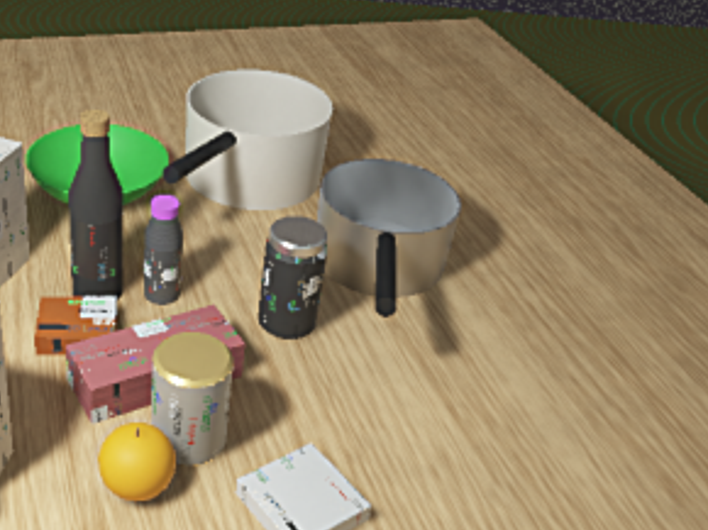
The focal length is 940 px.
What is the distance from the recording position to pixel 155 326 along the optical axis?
3.188 ft

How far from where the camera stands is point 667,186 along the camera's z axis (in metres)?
1.47

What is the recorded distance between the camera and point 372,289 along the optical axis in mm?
1145

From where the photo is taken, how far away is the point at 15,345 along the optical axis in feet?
3.23

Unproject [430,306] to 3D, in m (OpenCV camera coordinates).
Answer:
(0.089, 0.049, 1.150)

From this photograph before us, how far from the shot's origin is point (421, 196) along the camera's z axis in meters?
1.24

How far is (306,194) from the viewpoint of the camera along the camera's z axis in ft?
4.25

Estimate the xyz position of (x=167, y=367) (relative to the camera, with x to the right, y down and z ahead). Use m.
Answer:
(-0.168, 0.093, 0.836)

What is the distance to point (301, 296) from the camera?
3.347 feet

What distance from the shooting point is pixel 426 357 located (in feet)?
3.52

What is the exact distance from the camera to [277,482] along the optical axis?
867 millimetres
